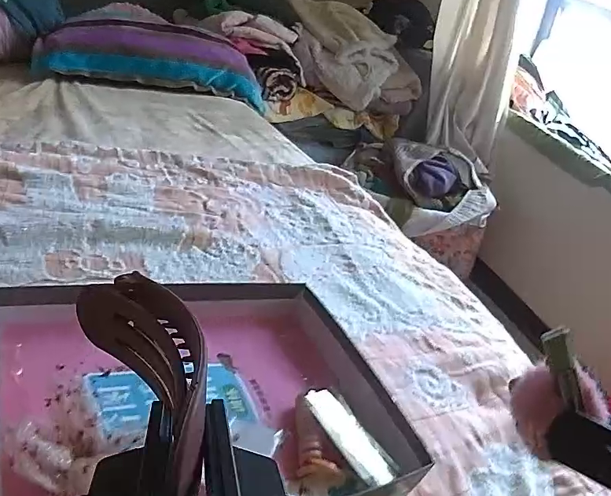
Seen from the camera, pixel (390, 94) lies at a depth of 186.0 cm.
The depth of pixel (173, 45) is 115.2 cm.
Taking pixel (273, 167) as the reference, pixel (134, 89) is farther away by 28.8 cm.
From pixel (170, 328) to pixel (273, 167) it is 69.7 cm.
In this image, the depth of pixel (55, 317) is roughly 35.6 cm.
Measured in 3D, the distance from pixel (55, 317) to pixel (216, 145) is 60.5 cm.
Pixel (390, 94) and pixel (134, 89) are 109.1 cm apart.
